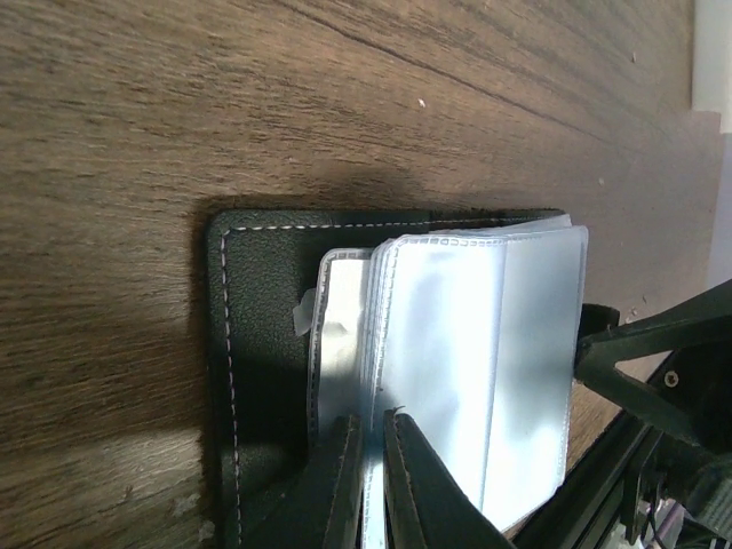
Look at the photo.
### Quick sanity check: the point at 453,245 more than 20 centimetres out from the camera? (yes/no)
no

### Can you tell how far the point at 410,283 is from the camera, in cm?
9.9 centimetres

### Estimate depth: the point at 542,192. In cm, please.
17.5 centimetres

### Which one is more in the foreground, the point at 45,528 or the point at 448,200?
the point at 45,528

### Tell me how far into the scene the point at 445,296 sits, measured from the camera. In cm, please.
10.7 centimetres

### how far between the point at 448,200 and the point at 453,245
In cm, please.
2.7 centimetres

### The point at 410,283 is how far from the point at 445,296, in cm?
1.3 centimetres

